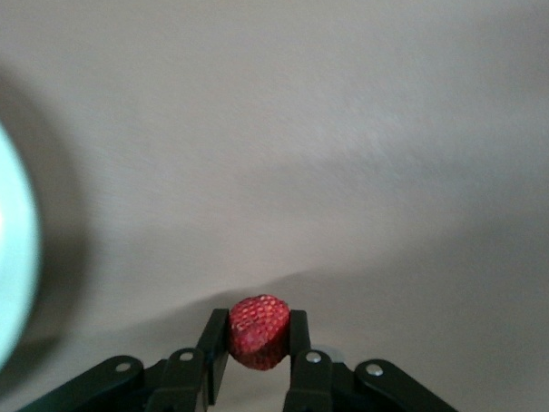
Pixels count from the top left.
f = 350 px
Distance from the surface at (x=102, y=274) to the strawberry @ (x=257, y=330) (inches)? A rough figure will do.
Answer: The distance of the strawberry @ (x=257, y=330) from the surface at (x=102, y=274) is about 3 inches.
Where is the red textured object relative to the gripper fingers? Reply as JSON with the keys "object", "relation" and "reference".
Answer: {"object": "red textured object", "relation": "between", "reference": "gripper fingers"}
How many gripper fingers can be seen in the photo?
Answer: There are two gripper fingers.
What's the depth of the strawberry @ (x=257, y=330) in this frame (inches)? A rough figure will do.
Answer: The strawberry @ (x=257, y=330) lies at roughly 6 inches from the camera.
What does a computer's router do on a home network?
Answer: Directs data between devices and the internet
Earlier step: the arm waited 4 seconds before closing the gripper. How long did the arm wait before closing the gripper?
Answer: The arm waited 4 seconds before closing the gripper.
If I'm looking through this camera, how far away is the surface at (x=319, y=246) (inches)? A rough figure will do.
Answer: The surface at (x=319, y=246) has a depth from the camera of 7 inches.
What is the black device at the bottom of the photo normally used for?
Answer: Gripping and picking up objects
